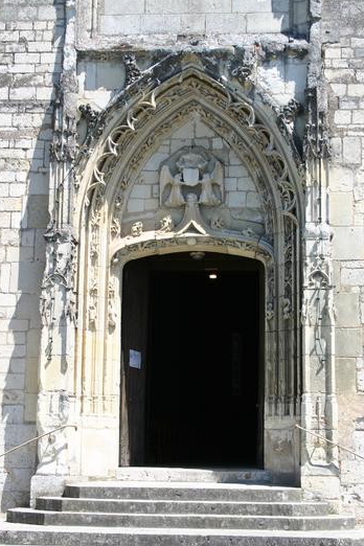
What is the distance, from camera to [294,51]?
463 inches

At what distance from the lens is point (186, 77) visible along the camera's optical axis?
11.9m

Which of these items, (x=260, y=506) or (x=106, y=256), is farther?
(x=106, y=256)

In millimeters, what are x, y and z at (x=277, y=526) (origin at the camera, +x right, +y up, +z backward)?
(858, -2274, -9765)

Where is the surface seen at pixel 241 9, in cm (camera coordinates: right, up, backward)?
(66, 295, -1221)

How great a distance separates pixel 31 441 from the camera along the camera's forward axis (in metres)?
11.5

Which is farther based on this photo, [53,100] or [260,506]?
[53,100]

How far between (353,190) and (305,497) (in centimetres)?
330

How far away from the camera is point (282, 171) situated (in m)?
11.7

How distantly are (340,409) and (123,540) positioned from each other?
3.00 metres

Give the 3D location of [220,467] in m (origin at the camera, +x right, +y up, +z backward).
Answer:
(0.44, -2.26, -12.67)

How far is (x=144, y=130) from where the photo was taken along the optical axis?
12063mm

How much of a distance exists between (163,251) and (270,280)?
4.19ft

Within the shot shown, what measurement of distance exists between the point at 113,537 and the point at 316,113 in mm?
4872

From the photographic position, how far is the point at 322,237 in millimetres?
11198

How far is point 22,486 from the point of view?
37.7 feet

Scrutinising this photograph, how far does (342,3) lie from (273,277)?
10.2 ft

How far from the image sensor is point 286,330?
11525 mm

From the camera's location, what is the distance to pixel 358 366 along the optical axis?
37.1 ft

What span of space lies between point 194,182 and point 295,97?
4.68 ft
